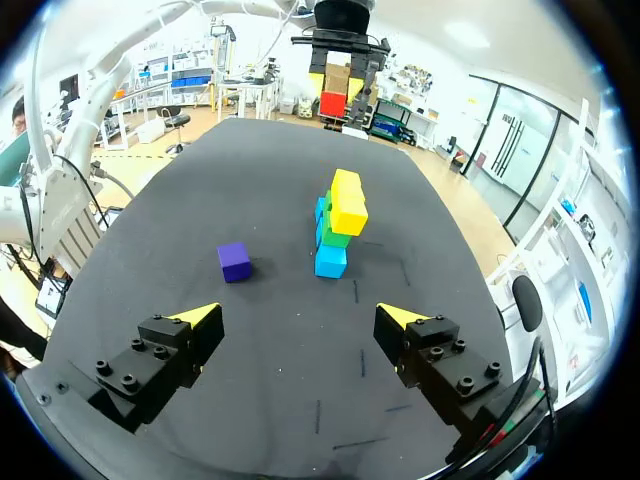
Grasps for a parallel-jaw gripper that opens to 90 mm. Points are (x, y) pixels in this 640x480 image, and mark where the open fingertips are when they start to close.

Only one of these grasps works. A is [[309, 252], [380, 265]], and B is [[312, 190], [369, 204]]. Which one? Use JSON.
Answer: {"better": "B", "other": "misses"}

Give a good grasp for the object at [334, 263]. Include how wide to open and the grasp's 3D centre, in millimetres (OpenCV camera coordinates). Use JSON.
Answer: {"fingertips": [[307, 208], [371, 209]], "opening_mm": 87, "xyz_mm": [42, -30, 252]}

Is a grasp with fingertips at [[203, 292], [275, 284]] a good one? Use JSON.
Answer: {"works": false, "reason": "misses"}

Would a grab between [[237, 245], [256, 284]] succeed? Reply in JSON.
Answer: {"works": true}

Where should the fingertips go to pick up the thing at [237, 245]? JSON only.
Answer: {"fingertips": [[212, 271], [256, 261]]}

